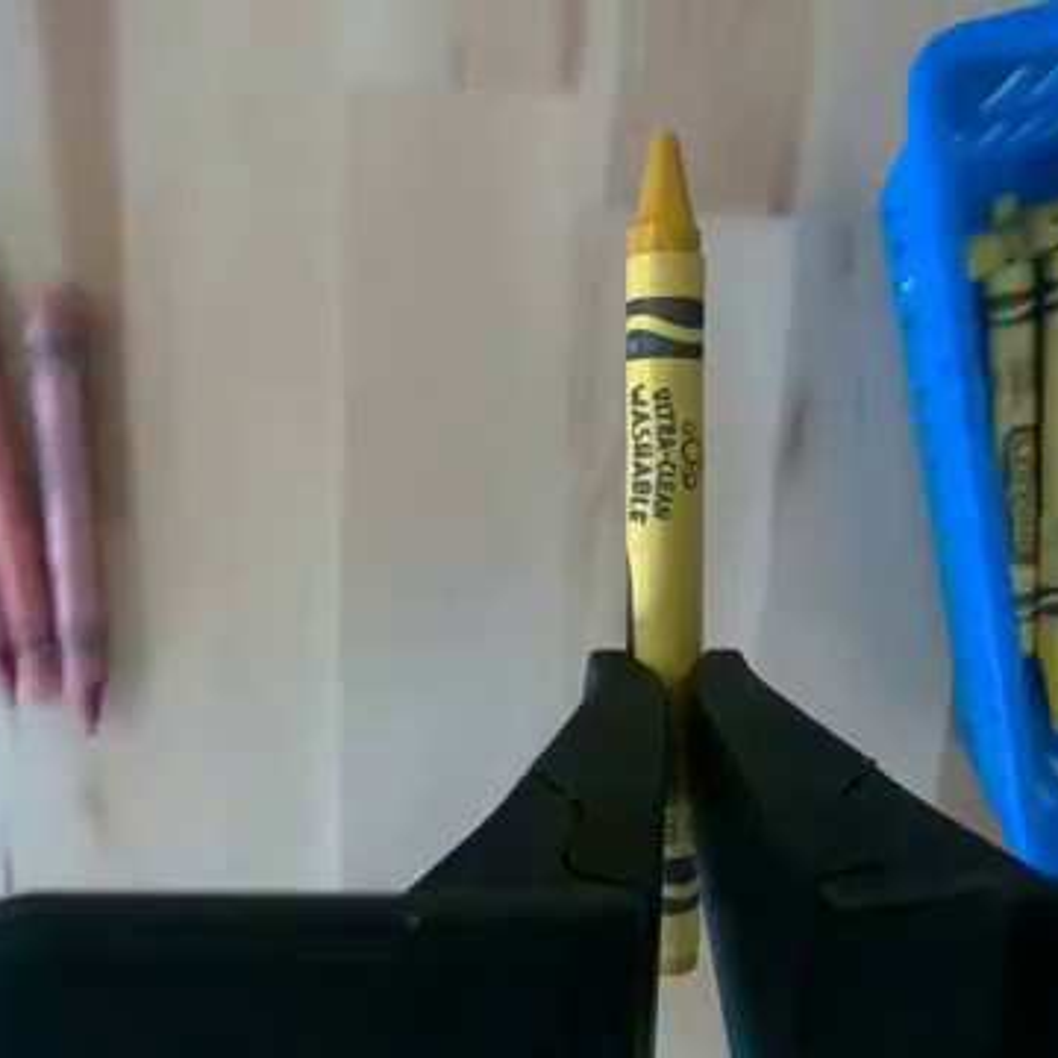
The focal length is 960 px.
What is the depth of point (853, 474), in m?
0.197
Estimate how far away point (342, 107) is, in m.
0.180
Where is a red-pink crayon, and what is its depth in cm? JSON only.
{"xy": [60, 327], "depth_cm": 18.5}
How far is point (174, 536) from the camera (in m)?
0.196
